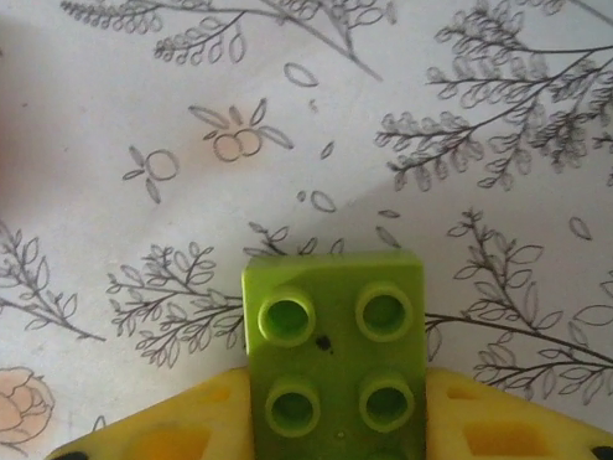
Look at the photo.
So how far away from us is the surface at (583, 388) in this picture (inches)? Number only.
3.8
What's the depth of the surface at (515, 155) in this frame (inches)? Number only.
3.5
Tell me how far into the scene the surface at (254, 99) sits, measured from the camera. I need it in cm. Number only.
8.9
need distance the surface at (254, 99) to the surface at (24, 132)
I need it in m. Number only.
0.043
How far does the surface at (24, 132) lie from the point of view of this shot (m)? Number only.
0.091
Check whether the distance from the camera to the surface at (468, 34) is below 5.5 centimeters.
no
